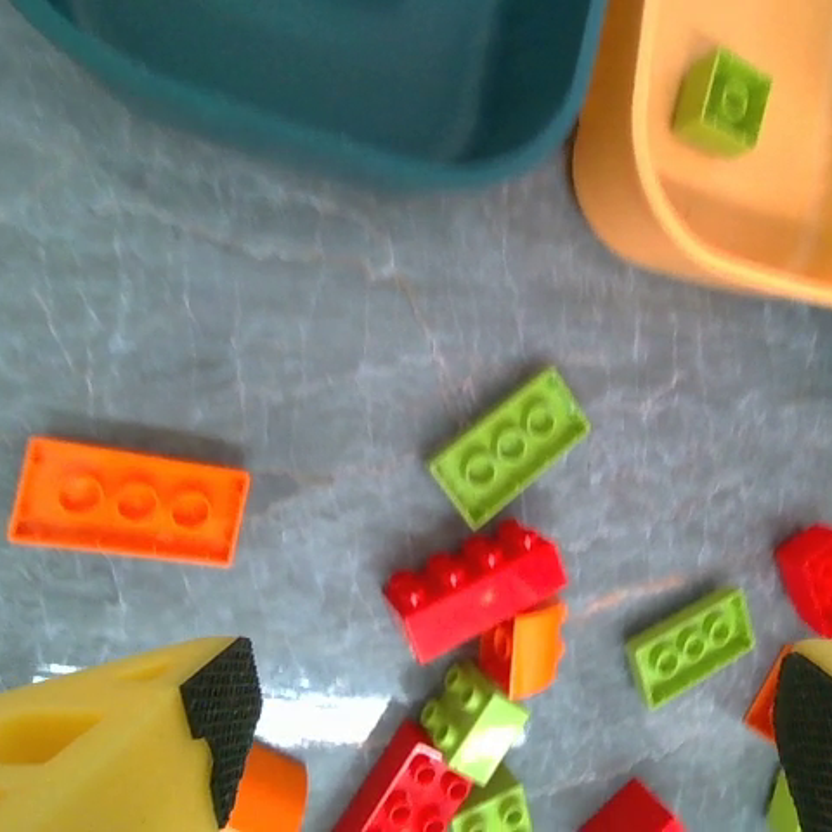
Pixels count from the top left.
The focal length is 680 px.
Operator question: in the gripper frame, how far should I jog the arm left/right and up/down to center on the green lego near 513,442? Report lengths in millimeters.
To line the gripper up with the green lego near 513,442 in its own frame, it should move 2 mm to the left and 56 mm down.

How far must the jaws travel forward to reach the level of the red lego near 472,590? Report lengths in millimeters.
That'd be 125 mm.

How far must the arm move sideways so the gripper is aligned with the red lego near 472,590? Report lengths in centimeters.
Around 1.6 cm to the left.

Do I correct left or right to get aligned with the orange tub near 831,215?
Looks like right.

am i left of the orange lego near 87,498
no

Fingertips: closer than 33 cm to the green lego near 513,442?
yes

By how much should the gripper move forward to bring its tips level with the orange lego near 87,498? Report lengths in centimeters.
10.7 cm in the pointing direction.

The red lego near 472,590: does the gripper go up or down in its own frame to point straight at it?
To aim directly at the red lego near 472,590, the end effector must shift, in its own frame, down.

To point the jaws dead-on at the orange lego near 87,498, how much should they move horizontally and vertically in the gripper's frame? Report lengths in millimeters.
Move the gripper 134 mm to the left and 42 mm down.

